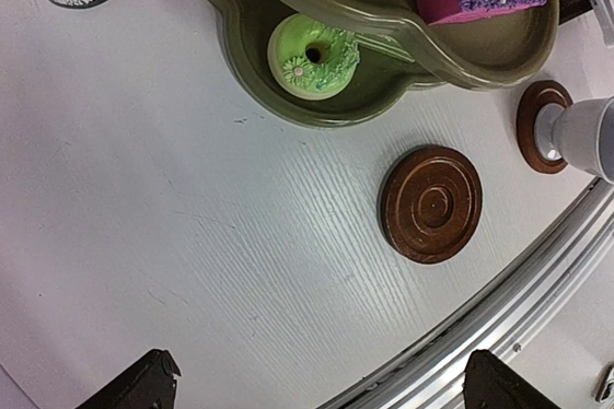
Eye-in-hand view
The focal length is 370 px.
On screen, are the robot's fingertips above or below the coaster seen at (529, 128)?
below

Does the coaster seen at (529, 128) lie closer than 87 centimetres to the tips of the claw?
yes

